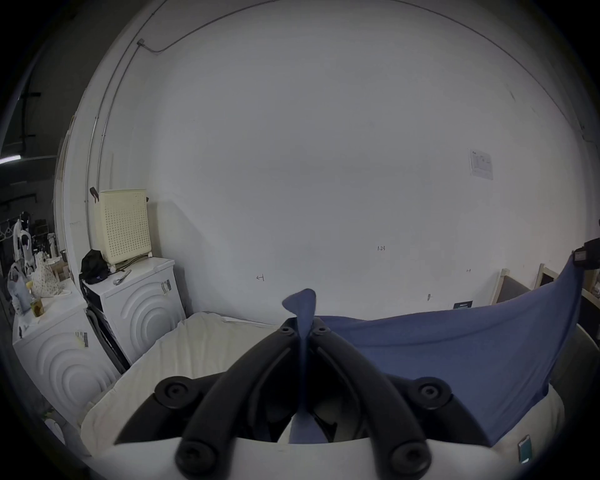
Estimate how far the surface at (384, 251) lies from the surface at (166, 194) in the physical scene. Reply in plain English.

About 57.6 inches, straight-line.

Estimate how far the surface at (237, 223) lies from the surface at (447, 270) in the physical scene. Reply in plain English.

About 48.3 inches, straight-line.

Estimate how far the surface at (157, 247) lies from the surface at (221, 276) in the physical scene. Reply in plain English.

About 26.7 inches, straight-line.

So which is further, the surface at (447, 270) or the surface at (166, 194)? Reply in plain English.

That's the surface at (166, 194).

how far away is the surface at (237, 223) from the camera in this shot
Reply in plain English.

Approximately 37.5 inches.

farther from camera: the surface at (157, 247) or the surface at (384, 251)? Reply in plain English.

The surface at (157, 247) sits farther back.

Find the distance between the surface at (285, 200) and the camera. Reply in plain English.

It's roughly 34.5 inches from the lens.

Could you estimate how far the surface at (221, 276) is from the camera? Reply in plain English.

About 41.2 inches.

